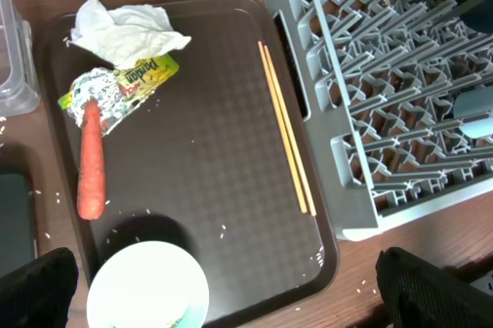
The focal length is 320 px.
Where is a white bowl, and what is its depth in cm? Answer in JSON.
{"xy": [149, 289], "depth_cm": 35.1}
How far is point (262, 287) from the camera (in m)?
0.396
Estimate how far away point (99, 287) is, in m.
0.308
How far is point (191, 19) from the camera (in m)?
0.416
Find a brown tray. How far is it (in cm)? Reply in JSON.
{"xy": [197, 168], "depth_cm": 39.3}
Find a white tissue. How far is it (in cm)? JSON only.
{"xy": [127, 34], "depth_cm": 36.9}
